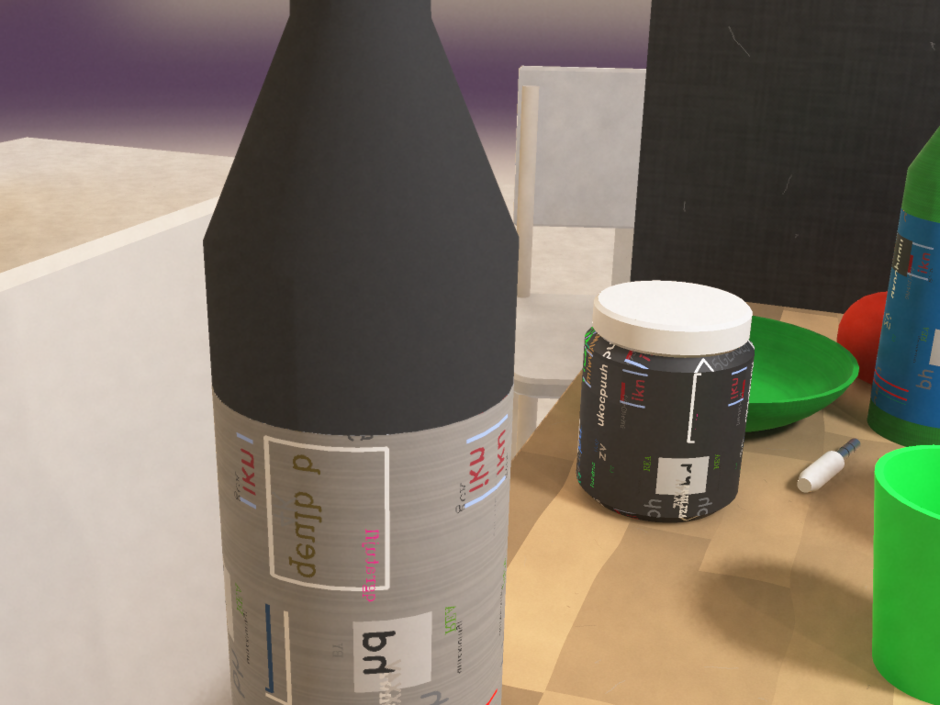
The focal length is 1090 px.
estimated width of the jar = 7.6 cm
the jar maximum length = 11.7 cm
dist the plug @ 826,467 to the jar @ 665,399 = 11.8 cm
